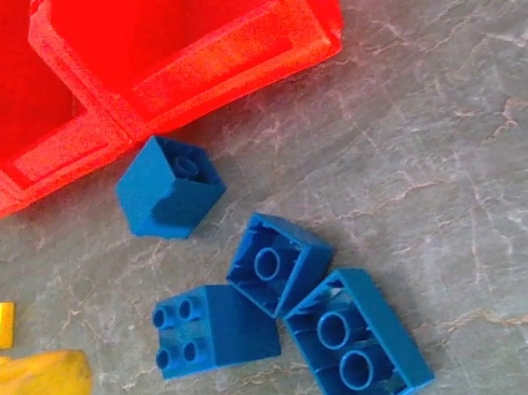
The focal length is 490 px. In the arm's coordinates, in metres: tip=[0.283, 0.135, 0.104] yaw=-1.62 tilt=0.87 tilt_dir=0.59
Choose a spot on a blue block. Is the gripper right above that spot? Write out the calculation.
Blue block: at (365, 360)
Going straight down, the gripper lands at: (490, 339)
Offset right in the picture ~ -0.041 m
Offset up in the picture ~ -0.008 m
Picture right, in the arm's axes = (cos(yaw), sin(yaw)) = (cos(-1.62), sin(-1.62)) = (-0.049, -0.999)
Picture up, in the arm's axes = (-sin(yaw), cos(yaw)) = (0.999, -0.049)
Move = offset right * picture right + offset up * picture up = -0.041 * (-0.049, -0.999) + (-0.008) * (0.999, -0.049) = (-0.006, 0.041) m
Target = tip + move = (0.283, 0.135) + (-0.006, 0.041) = (0.277, 0.176) m
Length of the move = sqrt((-0.006)**2 + 0.041**2) = 0.041 m
Lined up (within 0.02 m)? 0.041 >= 0.02, so no
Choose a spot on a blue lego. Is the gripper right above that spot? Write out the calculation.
Blue lego: at (210, 327)
Going straight down, the gripper lands at: (490, 339)
Offset right in the picture ~ -0.094 m
Offset up in the picture ~ 0.002 m
Picture right, in the arm's axes = (cos(yaw), sin(yaw)) = (cos(-1.62), sin(-1.62)) = (-0.049, -0.999)
Picture up, in the arm's axes = (-sin(yaw), cos(yaw)) = (0.999, -0.049)
Move = offset right * picture right + offset up * picture up = -0.094 * (-0.049, -0.999) + 0.002 * (0.999, -0.049) = (0.007, 0.094) m
Target = tip + move = (0.283, 0.135) + (0.007, 0.094) = (0.290, 0.229) m
Length of the move = sqrt(0.007**2 + 0.094**2) = 0.094 m
Lined up (within 0.02 m)? 0.094 >= 0.02, so no
